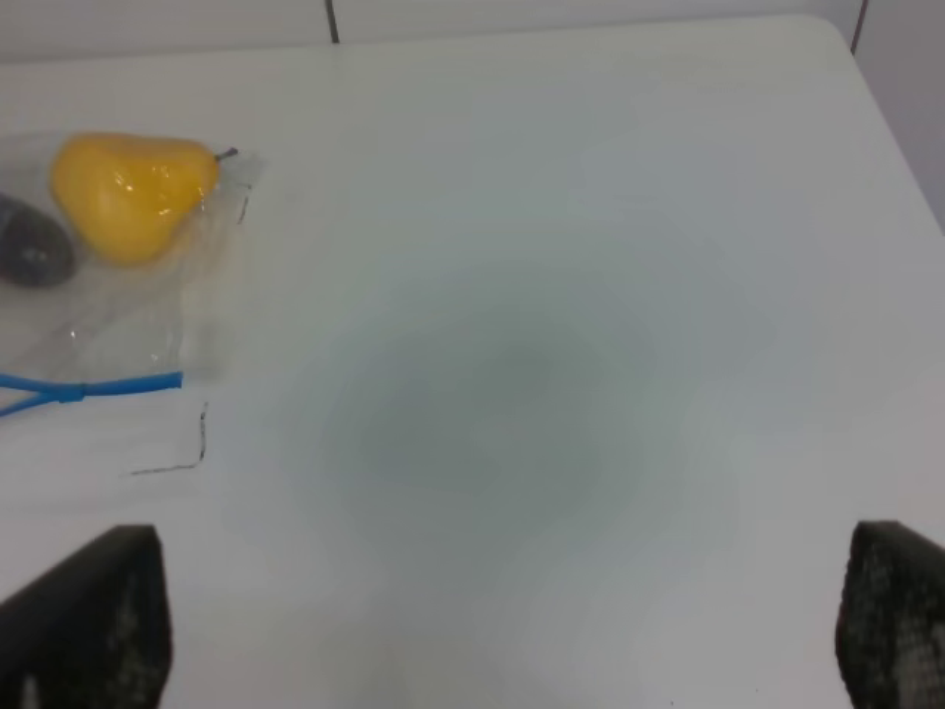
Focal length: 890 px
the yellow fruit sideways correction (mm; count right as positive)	-193
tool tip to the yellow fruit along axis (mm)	396
